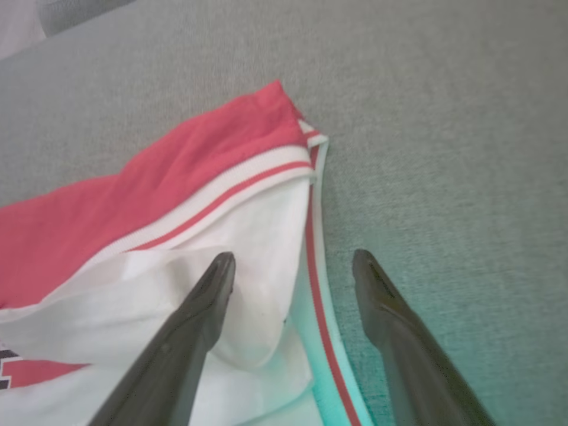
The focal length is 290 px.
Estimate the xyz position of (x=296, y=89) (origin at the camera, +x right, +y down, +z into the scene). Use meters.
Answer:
(0.007, -0.068, 0.165)

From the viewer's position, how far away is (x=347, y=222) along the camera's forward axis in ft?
0.43

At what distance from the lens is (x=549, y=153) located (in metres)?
0.13

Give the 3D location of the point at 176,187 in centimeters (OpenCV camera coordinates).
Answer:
(-5.1, -1.2, 14.0)

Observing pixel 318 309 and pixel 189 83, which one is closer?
pixel 318 309

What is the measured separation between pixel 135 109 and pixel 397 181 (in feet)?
0.53

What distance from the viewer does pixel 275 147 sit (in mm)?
130

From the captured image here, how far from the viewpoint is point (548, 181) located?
12.2 cm

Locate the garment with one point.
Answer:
(157, 236)

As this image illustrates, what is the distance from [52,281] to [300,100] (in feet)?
0.52

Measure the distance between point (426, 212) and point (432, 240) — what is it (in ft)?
0.04

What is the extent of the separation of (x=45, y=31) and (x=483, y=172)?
0.55 m

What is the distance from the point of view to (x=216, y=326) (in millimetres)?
83

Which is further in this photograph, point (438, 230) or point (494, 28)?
point (494, 28)

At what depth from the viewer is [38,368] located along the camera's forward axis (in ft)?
0.43

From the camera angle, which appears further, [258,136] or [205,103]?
[205,103]

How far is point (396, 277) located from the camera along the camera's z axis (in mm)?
119

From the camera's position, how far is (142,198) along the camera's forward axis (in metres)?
0.14
